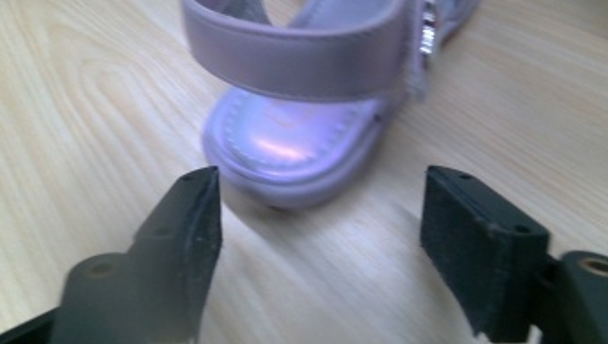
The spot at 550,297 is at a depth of 0.065 metres.
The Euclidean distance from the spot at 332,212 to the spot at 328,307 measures 0.029 metres.
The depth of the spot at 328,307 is 0.105 metres.
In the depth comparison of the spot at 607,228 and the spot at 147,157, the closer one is the spot at 607,228.
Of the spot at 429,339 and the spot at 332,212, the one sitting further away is the spot at 332,212.
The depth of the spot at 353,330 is 0.102 metres.
